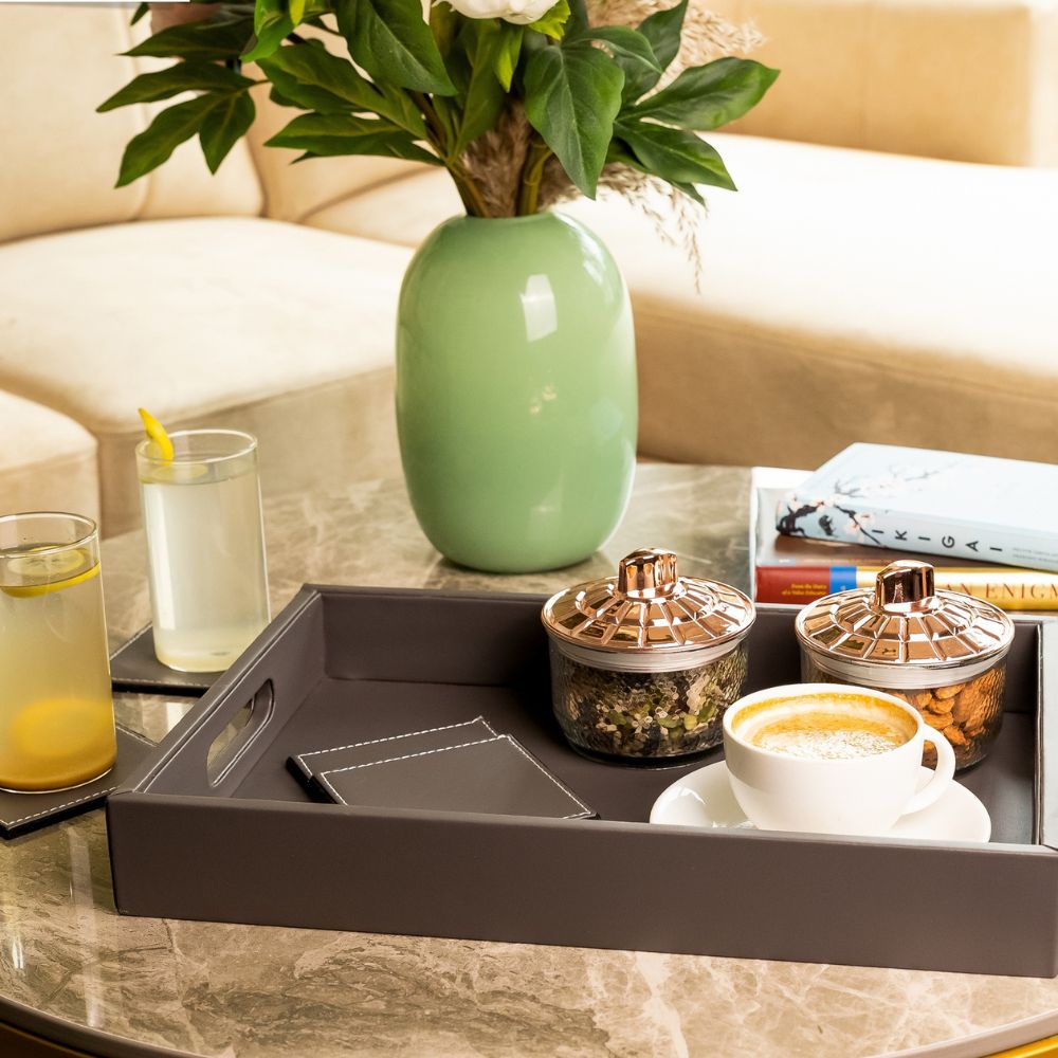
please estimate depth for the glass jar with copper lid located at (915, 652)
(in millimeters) Estimated at 1035 mm.
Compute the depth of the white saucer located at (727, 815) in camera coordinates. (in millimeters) About 1007 mm from the camera.
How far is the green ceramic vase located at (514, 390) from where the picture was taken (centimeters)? Looks like 129 cm.
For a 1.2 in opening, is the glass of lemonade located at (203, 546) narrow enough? Nope.
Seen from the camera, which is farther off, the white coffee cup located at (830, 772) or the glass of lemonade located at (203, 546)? I think the glass of lemonade.
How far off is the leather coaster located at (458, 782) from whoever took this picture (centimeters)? 105 cm.
